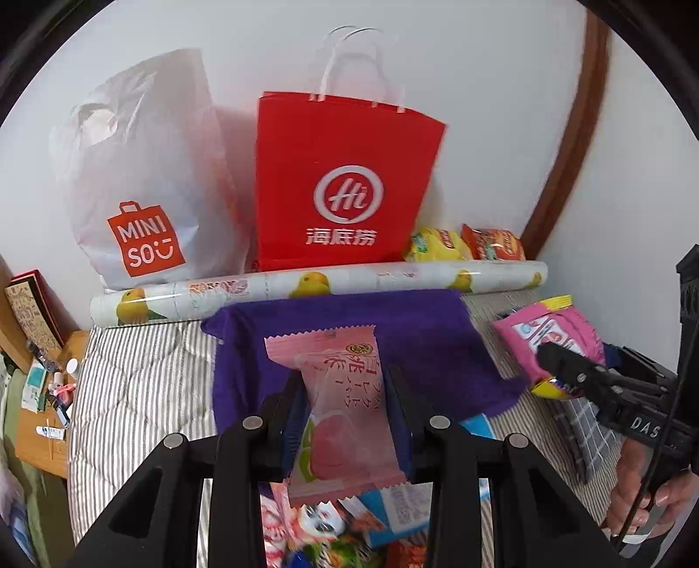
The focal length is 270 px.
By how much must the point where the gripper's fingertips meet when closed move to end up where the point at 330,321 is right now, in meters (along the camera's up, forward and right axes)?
(0.010, 0.228, -0.019)

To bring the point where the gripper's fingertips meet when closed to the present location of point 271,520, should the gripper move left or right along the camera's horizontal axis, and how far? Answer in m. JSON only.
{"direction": "left", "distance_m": 0.067}

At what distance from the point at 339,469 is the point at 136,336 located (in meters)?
0.357

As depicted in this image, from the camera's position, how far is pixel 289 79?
0.885 ft

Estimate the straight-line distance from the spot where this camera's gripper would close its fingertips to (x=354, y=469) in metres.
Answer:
0.052

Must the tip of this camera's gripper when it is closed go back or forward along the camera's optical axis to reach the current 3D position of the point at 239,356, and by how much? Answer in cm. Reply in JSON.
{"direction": "forward", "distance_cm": 14.6}

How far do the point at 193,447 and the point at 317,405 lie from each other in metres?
0.049

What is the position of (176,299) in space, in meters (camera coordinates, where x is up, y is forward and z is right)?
(0.004, 0.288, -0.210)

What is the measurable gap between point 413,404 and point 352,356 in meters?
0.038

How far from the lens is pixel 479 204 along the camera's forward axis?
52.7cm

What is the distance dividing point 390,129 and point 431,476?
0.316 metres

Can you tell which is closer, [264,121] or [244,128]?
[264,121]

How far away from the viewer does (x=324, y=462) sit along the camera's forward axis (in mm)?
86

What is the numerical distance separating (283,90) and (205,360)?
37.8 centimetres

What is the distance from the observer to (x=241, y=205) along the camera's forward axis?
37.9cm

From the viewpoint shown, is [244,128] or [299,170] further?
[244,128]

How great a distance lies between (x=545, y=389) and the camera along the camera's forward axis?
13.6cm

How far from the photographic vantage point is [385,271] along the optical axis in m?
0.369

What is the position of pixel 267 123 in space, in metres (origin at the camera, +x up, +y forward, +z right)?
(0.183, 0.222, -0.080)

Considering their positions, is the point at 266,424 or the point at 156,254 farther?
the point at 156,254

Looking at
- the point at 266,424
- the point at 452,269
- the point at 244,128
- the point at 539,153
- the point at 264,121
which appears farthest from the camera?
the point at 539,153

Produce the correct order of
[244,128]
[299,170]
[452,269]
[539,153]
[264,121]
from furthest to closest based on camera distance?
[539,153] → [452,269] → [244,128] → [299,170] → [264,121]

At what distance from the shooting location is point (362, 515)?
0.152 metres

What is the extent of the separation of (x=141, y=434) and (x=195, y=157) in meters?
0.307

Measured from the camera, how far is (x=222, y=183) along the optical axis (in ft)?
0.917

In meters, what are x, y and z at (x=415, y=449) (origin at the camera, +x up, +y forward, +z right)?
(-0.041, 0.065, 0.020)

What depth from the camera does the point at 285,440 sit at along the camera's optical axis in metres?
0.070
